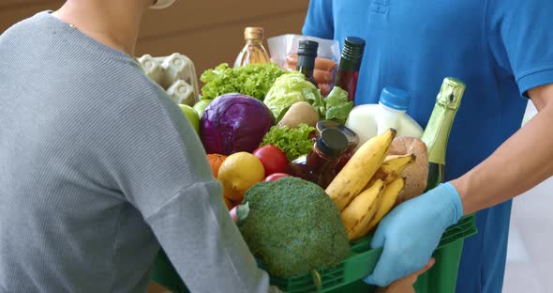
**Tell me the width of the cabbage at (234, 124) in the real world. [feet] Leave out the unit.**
0.4

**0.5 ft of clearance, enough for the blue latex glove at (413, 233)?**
yes

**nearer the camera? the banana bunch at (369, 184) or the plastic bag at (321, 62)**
banana bunch

